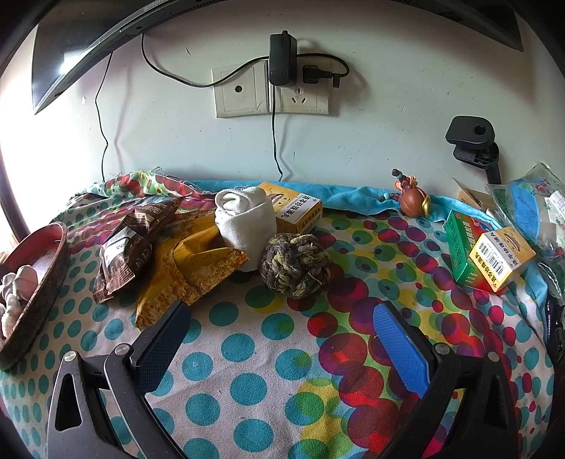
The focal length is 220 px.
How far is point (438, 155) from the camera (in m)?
0.26
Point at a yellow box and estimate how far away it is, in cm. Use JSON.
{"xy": [296, 211], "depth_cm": 22.9}
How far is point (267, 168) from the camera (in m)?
0.34
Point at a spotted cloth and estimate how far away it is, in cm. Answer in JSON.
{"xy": [247, 353], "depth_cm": 14.4}
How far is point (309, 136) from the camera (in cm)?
29.7
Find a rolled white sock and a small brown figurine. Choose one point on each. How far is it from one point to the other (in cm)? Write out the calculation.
Rolled white sock: at (245, 220), depth ≈ 17.4 cm
Small brown figurine: at (411, 199), depth ≈ 24.9 cm
Difference across the image ≈ 20.6 cm
Depth difference = 24.9 - 17.4 = 7.5 cm
Total distance = sqrt(difference across the image^2 + depth difference^2) = sqrt(20.6^2 + 7.5^2) = 21.9 cm
